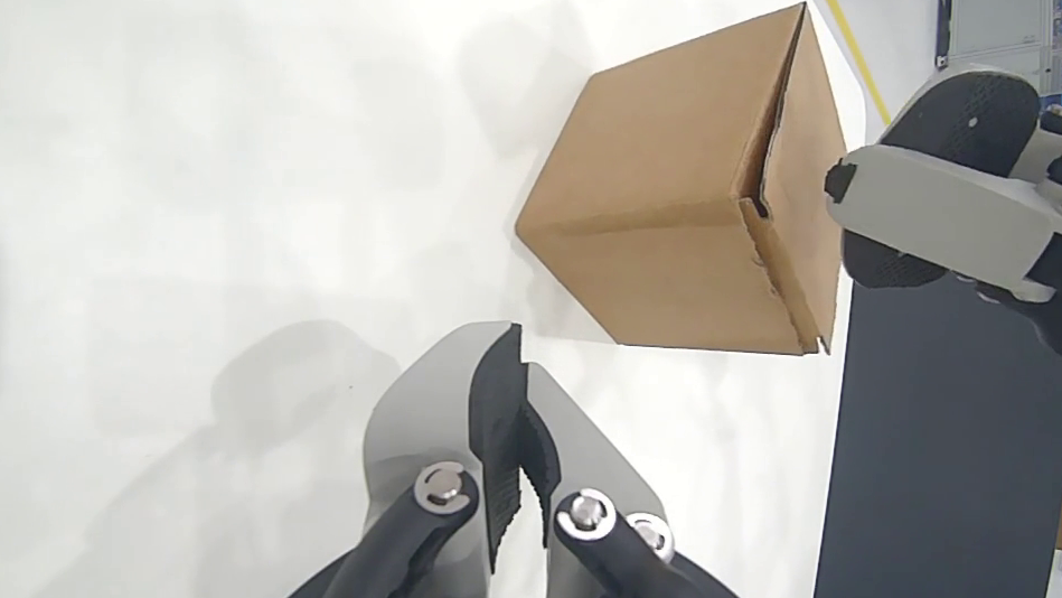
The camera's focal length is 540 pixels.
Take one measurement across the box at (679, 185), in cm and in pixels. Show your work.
True size ≈ 10.7 cm
Edges: (674, 346), (685, 42)
Apparent size = sqrt((685 - 674)^2 + (346 - 42)^2) = 304 px
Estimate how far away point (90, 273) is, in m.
0.104
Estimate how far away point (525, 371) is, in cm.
11.3
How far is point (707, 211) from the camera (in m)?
0.142
